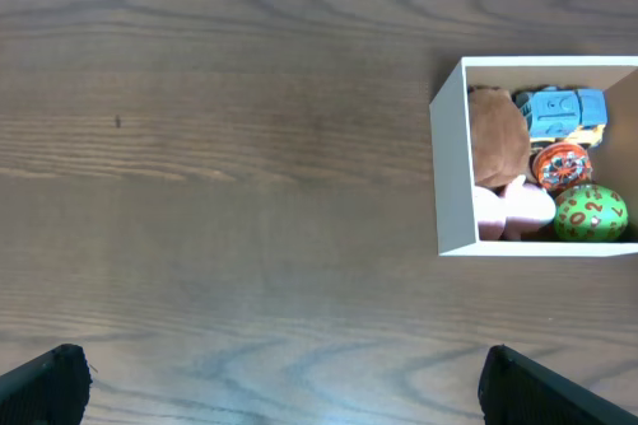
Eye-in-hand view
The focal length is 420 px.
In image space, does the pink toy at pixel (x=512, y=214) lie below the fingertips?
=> no
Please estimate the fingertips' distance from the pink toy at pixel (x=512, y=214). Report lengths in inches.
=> 16.5in
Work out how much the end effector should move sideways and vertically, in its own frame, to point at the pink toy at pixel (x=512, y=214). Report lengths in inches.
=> 9.7in right, 4.3in down
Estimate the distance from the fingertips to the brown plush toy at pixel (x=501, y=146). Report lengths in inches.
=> 15.9in
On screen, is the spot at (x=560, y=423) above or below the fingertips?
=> below
